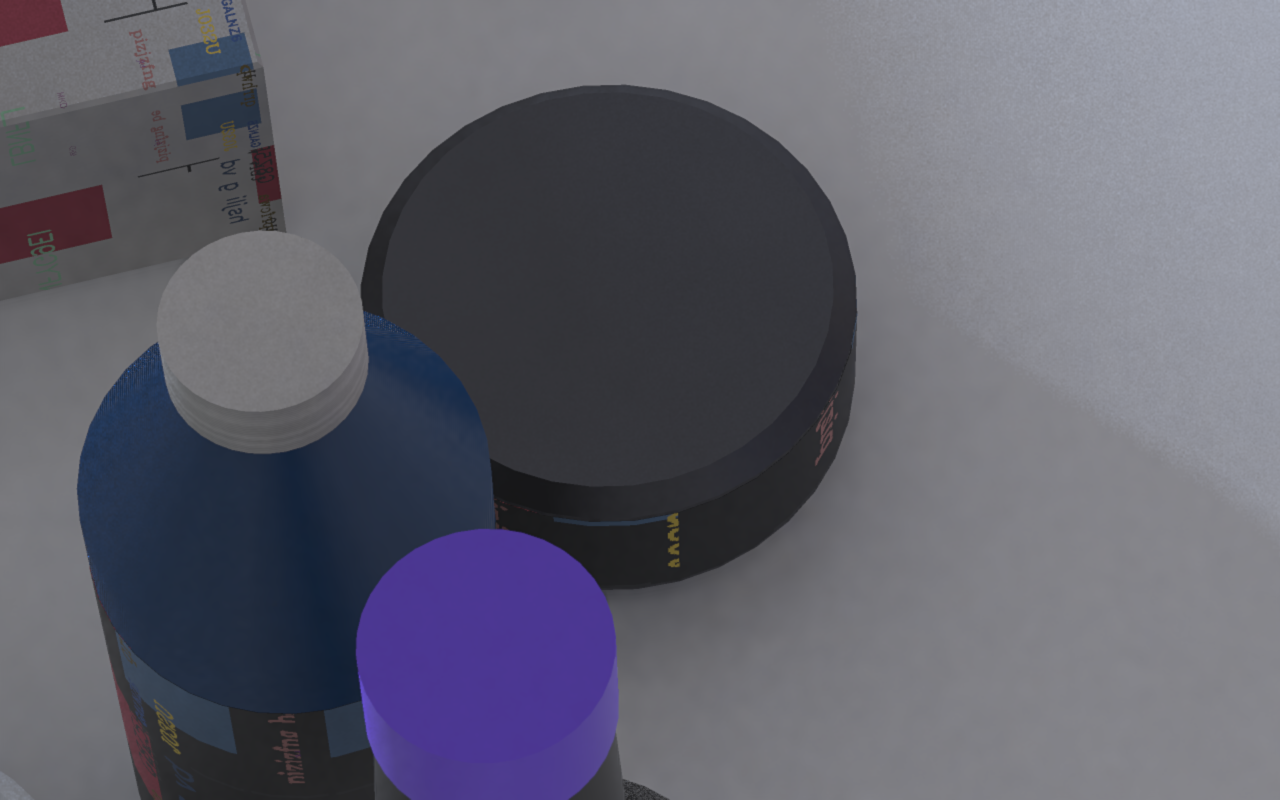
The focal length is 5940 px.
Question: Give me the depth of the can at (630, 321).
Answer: 100.8 centimetres.

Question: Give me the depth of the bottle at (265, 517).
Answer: 87.6 centimetres.

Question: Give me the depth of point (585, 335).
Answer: 100.7 centimetres.

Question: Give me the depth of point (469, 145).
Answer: 102.5 centimetres.

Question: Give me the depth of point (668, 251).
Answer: 101.4 centimetres.

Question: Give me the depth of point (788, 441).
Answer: 100.0 centimetres.

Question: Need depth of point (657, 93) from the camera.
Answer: 103.1 centimetres.

